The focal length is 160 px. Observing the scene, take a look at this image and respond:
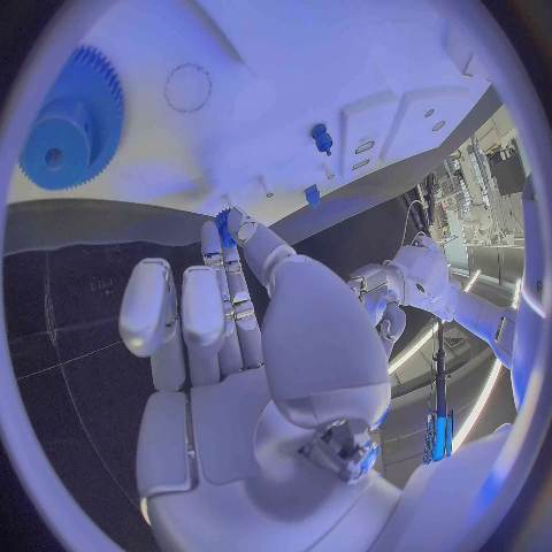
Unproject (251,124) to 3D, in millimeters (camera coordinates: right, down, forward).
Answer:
(-13, -80, 84)

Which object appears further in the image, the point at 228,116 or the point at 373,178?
the point at 373,178

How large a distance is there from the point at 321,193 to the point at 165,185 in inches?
9.12

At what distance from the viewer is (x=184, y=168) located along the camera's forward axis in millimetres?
94

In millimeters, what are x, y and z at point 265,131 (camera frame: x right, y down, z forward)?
(-4, -84, 94)

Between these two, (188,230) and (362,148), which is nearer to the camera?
(362,148)

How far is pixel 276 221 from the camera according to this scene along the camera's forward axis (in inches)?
11.96

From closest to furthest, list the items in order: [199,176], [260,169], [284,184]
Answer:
[199,176] → [260,169] → [284,184]

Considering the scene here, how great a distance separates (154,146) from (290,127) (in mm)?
94

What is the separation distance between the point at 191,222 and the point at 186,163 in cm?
8.9

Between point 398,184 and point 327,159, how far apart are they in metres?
0.36

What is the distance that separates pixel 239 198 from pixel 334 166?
0.12m

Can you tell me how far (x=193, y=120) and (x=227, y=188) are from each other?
0.252 ft

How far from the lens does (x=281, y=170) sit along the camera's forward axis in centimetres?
14.9

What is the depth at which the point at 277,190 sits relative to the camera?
18.6cm

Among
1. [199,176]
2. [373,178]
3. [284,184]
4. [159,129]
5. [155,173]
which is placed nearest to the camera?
[159,129]

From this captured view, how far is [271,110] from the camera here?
7.9 centimetres

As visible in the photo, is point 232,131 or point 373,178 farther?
point 373,178

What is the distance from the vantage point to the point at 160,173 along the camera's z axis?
0.279ft

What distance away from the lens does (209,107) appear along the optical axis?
6.2 cm

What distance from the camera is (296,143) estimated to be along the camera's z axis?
0.12 meters

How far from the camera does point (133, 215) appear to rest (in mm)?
106

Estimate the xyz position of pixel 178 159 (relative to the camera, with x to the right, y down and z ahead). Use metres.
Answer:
(-0.062, -0.064, 0.084)
